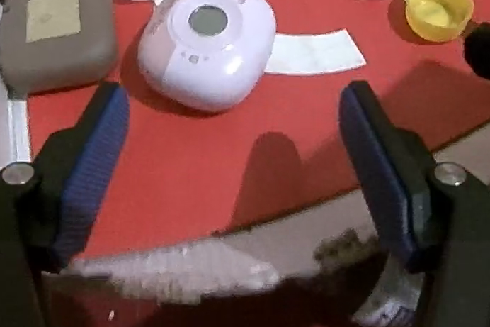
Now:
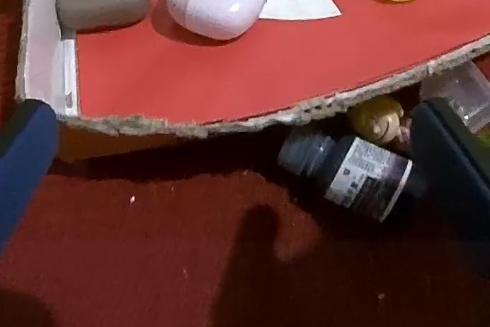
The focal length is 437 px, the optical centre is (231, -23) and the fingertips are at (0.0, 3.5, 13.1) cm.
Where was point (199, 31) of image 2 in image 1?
[183, 101]
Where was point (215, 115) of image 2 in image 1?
[208, 226]
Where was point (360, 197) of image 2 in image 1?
[391, 325]
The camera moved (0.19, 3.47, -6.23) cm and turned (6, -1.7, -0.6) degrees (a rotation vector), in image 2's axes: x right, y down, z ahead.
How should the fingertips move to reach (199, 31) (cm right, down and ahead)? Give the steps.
Same point in image 1: (183, 101)
Lens distortion: small
Corrected for the turn = (183, 101) rotated by (-6, 1.7, 0.6) degrees = (193, 151)
Shift in y = 151 - 31 = 120 px
Pixels from centre = 151 - (-23) = 174 px
Depth = (focal length · move down - pixels from centre · move ahead) / shift = (437 · 3.47 - 174 · (-6.23)) / 120 = (1516.39 - (-1084.02)) / 120 = 2600.41 / 120 = 21.7 cm
Right of the camera = (x - centre x) · depth / focal length = (199 - 231) · 21.7 / 437 = -1.6 cm
Down from the camera = (y - centre y) · depth / focal length = (31 - (-23)) · 21.7 / 437 = 2.7 cm
From the fingertips = (right, down, depth) - fingertips = (-1.6, 2.7, 21.7) - (0.0, 3.5, 13.1) = (-1.6, -0.8, 8.6) cm
If I closed now, would that point be between the fingertips? no
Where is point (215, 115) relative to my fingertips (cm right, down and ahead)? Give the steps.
Same point in image 1: (208, 226)
Lens distortion: too large to triangulate
Estimated depth ≈ 18.9 cm
Right of the camera ≈ -0.7 cm
Down from the camera ≈ 6.2 cm
From the fingertips = (right, down, depth) - fingertips = (-0.7, 6.2, 18.9) - (0.0, 3.5, 13.1) = (-0.7, 2.7, 5.8) cm
If I closed now, would that point be between the fingertips? no
